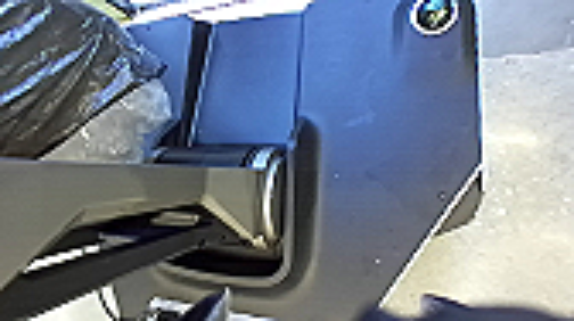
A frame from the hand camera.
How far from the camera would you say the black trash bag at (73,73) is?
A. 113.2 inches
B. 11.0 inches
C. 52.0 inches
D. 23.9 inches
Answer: B.
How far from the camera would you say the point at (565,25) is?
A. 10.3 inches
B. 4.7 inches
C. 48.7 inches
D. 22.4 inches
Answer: D.
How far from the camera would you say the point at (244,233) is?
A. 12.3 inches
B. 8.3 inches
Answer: A.
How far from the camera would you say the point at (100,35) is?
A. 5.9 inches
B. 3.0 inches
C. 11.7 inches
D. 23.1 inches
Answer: C.
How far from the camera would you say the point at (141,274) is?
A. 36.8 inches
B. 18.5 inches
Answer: B.
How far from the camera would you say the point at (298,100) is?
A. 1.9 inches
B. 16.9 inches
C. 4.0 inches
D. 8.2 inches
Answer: B.
